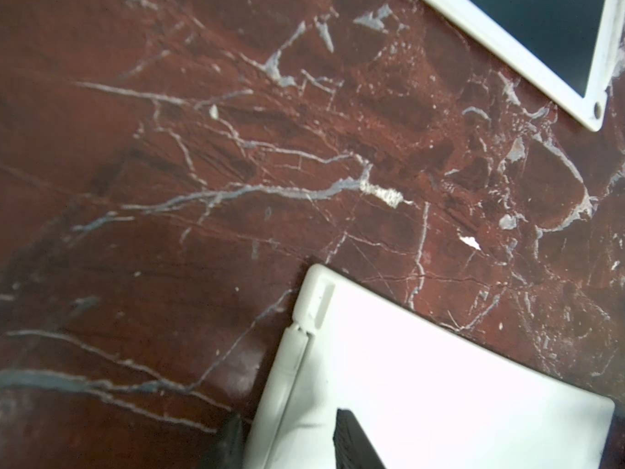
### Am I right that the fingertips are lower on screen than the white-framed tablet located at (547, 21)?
yes

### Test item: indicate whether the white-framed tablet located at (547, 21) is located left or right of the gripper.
right

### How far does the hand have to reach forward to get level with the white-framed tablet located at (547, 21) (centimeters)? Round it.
approximately 11 cm

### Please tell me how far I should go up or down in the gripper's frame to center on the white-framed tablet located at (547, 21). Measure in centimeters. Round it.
11 cm up

